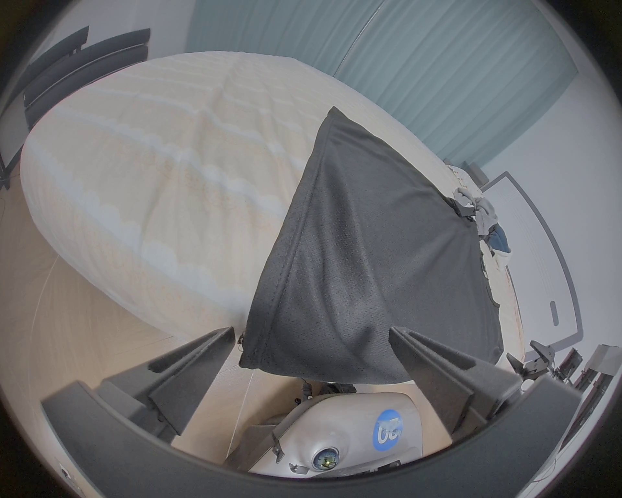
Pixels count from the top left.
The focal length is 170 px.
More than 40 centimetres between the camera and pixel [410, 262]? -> No.
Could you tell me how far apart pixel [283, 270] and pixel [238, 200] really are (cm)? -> I get 6.2 centimetres.
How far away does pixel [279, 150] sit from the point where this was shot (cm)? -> 16.1 centimetres.
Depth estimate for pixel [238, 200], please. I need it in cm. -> About 11.6 centimetres.
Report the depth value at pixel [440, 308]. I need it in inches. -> Looks like 6.8 inches.
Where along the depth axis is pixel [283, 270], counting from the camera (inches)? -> 4.1 inches or so.
